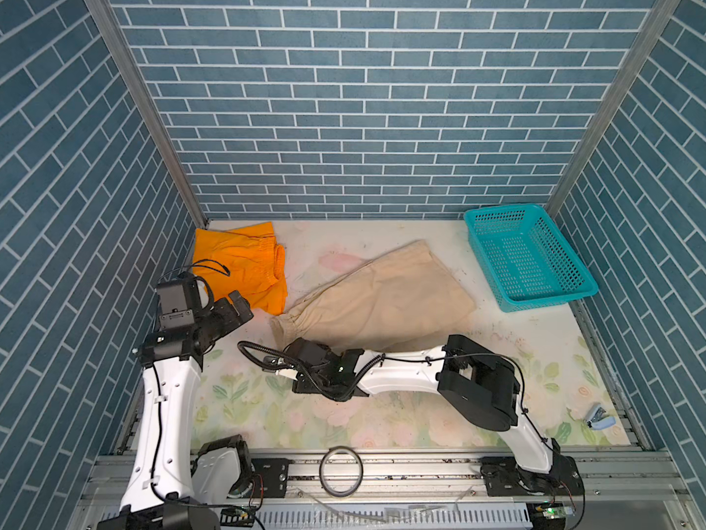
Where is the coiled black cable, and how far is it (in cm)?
(361, 461), 77.5 cm
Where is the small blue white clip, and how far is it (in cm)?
(595, 421), 81.4 cm
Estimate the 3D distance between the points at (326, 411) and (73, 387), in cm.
51.5
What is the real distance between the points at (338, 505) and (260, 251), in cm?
68.2
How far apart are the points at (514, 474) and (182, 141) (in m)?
1.190
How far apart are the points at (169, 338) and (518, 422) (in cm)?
53.5
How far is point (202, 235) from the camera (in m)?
1.137
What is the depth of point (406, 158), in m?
1.091
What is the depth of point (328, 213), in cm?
127.1
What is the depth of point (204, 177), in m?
1.151
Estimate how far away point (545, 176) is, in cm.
114.6
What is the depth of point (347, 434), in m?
0.813
